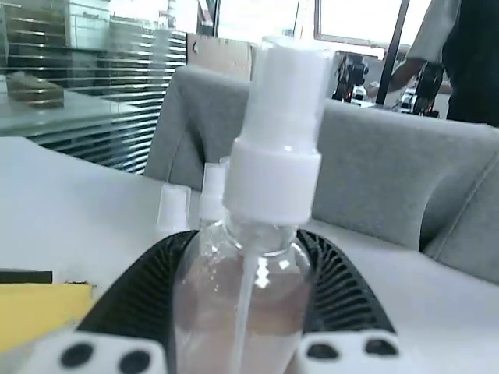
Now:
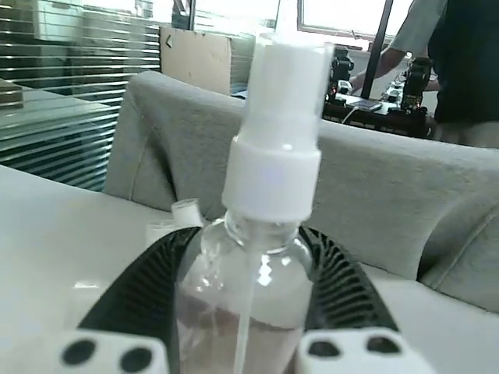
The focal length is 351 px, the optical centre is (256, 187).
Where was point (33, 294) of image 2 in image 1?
[97, 249]
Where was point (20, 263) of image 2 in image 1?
[83, 227]
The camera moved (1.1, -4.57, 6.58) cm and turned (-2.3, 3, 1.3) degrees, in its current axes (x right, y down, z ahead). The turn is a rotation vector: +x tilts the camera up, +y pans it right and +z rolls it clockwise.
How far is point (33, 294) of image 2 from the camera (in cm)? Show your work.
Same point in image 1: (97, 249)
Lens distortion: small
Without the rotation = (97, 249) rotated by (2.3, -3, -1.3) degrees = (77, 240)
Disparity in y = 240 - 294 = -54 px
Pixels from centre = 240 - 187 = 53 px
Depth = (focal length * move down - pixels from centre * move ahead) / disparity = (351 * (-4.57) - 53 * 6.58) / (-54) = (-1604.07 - 348.74) / (-54) = -1952.81 / (-54) = 36.2 cm
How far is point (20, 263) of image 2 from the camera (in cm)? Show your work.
Same point in image 1: (83, 227)
Lens distortion: small
Without the rotation = (83, 227) rotated by (2.3, -3, -1.3) degrees = (61, 218)
Disparity in y = 218 - 263 = -45 px
Pixels from centre = 218 - 187 = 31 px
Depth = (focal length * move down - pixels from centre * move ahead) / disparity = (351 * (-4.57) - 31 * 6.58) / (-45) = (-1604.07 - 203.98) / (-45) = -1808.05 / (-45) = 40.2 cm
